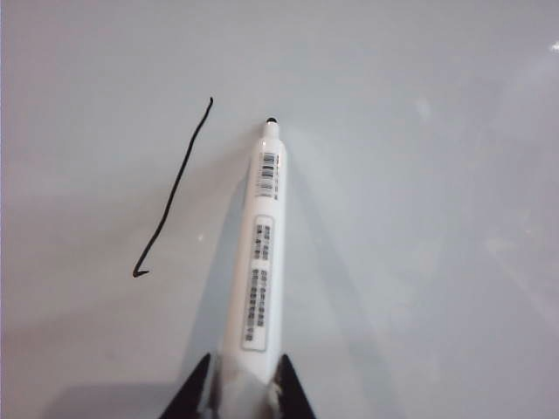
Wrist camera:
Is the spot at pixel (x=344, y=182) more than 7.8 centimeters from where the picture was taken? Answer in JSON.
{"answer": true}
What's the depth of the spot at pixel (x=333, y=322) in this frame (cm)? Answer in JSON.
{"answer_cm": 19.4}
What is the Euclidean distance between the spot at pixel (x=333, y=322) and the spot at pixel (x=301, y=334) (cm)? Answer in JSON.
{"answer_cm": 1.8}
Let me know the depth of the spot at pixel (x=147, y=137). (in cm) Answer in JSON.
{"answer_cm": 19.7}
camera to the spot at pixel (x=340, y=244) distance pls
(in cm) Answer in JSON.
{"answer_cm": 18.4}
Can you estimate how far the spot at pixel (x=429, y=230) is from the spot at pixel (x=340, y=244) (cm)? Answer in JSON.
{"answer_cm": 3.9}
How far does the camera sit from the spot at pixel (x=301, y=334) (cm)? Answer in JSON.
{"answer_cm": 19.9}
